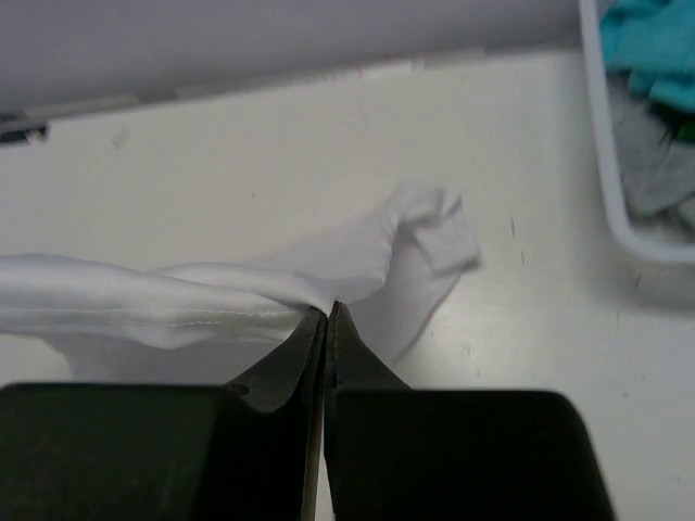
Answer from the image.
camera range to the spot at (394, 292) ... 46.2 centimeters
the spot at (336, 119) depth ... 55.7 centimeters
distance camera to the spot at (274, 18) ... 53.2 centimeters
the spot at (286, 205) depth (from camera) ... 53.2 centimeters
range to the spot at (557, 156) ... 46.7 centimeters
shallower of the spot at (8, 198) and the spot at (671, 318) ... the spot at (671, 318)
